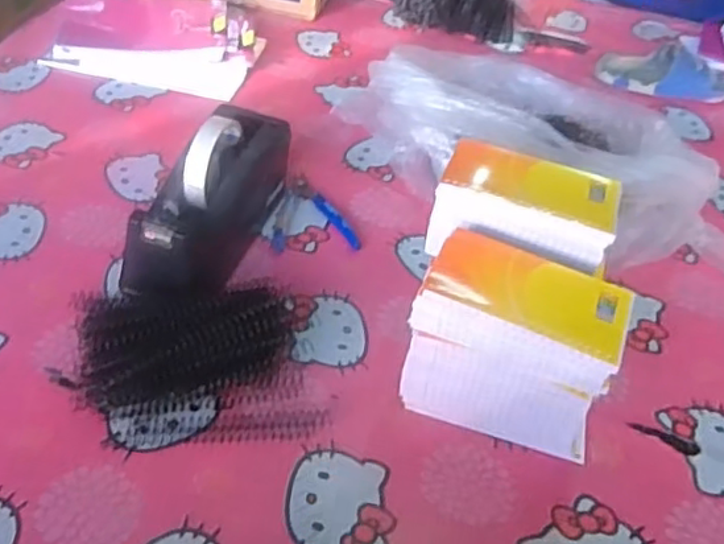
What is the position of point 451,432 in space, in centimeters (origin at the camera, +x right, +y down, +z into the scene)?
(6.6, 12.1, 60.3)

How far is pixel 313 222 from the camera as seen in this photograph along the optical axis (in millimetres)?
757

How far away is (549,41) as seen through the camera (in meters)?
1.15

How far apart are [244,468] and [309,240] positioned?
0.25 metres

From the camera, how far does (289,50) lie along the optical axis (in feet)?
3.35

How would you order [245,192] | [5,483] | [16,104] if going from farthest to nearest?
[16,104] > [245,192] > [5,483]

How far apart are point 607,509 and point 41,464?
0.40m

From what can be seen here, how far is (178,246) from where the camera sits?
23.56 inches

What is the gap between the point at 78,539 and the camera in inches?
19.67

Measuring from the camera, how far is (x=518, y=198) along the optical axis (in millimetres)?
614

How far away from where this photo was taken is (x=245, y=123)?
2.334 ft

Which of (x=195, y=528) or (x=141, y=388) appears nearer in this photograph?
(x=195, y=528)

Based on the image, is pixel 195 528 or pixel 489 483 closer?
pixel 195 528

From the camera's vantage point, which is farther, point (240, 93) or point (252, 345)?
point (240, 93)

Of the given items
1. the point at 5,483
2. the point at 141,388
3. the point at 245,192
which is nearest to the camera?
the point at 5,483

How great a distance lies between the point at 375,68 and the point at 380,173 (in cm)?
11.8

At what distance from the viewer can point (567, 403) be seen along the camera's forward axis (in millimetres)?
555

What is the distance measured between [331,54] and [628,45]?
473 mm

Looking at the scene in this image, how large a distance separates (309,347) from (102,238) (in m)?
0.24

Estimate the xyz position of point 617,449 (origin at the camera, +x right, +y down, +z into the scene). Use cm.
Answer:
(19.2, 13.3, 61.3)

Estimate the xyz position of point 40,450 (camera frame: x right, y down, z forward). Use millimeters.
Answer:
(-231, 126, 535)

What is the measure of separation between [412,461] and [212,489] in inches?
5.79

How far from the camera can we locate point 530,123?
0.73 metres
